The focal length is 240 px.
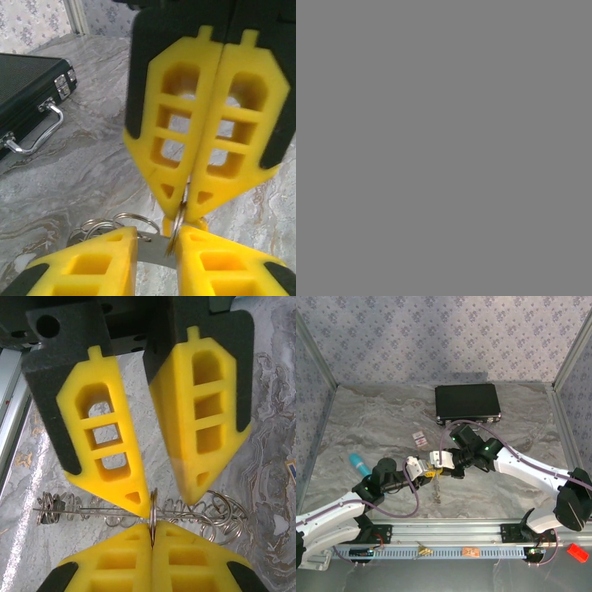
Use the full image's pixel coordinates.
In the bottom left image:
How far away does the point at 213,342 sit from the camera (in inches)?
2.84

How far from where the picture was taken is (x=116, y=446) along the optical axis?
0.077 metres

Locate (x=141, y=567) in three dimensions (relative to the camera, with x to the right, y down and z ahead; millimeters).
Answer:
(-2, 32, 62)

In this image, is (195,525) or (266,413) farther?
(266,413)

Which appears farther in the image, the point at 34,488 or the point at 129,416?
the point at 34,488

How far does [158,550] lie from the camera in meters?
0.069

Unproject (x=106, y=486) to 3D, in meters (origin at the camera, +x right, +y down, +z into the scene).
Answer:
(-0.014, 0.014, 0.081)

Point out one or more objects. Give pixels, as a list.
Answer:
- thin rod [121, 512]
- keyring [153, 509]

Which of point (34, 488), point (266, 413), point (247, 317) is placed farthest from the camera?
point (266, 413)

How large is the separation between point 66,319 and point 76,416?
0.087 feet

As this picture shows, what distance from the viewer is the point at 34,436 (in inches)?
10.04

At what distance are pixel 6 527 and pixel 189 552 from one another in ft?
0.713

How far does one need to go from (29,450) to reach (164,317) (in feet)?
0.726

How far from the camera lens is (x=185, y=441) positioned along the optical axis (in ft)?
0.270

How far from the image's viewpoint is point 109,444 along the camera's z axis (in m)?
0.079

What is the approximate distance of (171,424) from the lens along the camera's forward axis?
0.093 meters

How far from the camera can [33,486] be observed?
0.239 meters

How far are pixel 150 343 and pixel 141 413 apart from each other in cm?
17.7
